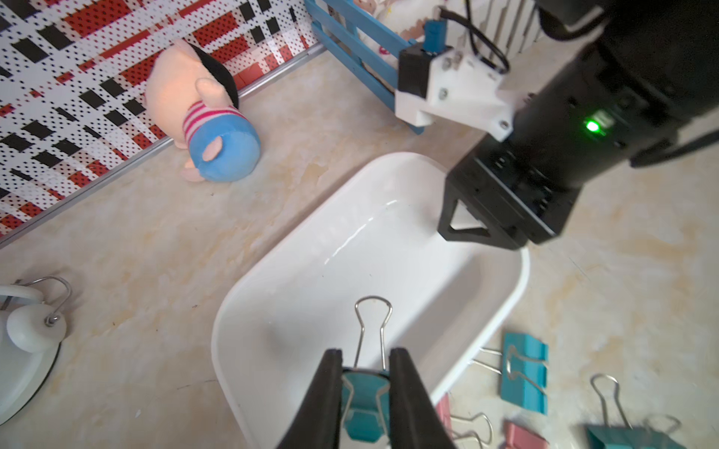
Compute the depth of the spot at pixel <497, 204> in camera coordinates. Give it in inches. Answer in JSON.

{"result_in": 6.0}

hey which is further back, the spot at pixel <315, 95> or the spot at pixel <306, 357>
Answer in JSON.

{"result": "spot at pixel <315, 95>"}

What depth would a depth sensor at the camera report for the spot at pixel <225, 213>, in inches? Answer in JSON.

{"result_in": 12.9}

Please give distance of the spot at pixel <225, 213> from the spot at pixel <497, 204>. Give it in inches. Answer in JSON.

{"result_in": 12.3}

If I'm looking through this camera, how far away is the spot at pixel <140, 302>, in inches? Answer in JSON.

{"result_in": 11.5}

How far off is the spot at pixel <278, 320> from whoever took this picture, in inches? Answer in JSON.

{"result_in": 10.2}

